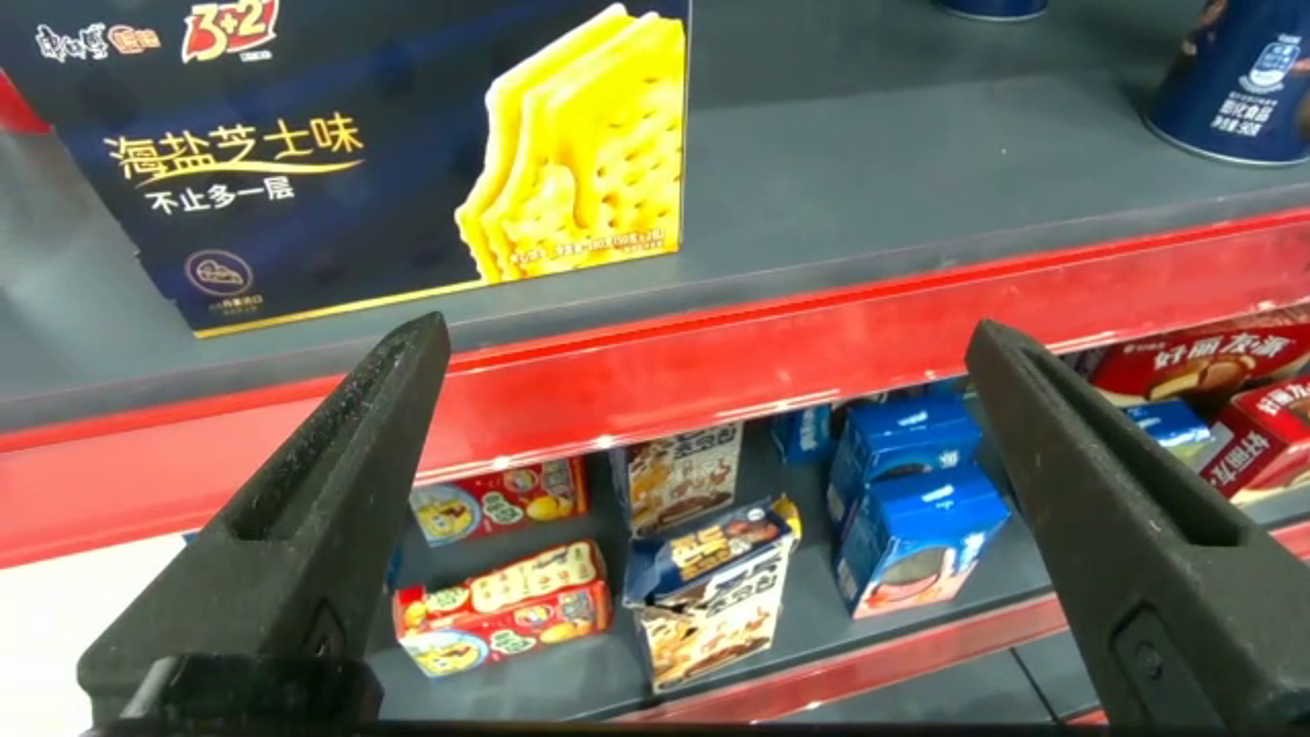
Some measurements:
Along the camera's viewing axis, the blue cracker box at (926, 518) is 489 mm out.
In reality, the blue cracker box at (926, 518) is 126 mm wide.
